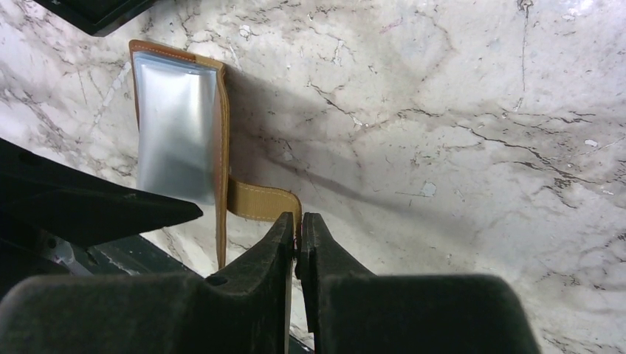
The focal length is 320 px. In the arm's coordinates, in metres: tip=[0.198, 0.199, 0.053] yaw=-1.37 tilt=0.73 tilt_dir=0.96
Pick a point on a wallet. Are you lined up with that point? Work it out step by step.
Wallet: at (181, 97)
Spot straight below the gripper: (340, 188)
Offset right in the image ≈ -0.102 m
Offset up in the image ≈ 0.046 m
Image right, in the arm's axes = (cos(yaw), sin(yaw)) = (cos(-1.37), sin(-1.37)) = (0.199, -0.980)
Image up, in the arm's axes = (-sin(yaw), cos(yaw)) = (0.980, 0.199)
Move = offset right · image right + offset up · image up = -0.102 · (0.199, -0.980) + 0.046 · (0.980, 0.199) = (0.025, 0.109) m
Target = tip + move = (0.198, 0.199) + (0.025, 0.109) = (0.223, 0.308) m
Length of the move = √(0.025² + 0.109²) = 0.112 m
Lined up (within 0.02 m)? 0.112 ≥ 0.02, so no
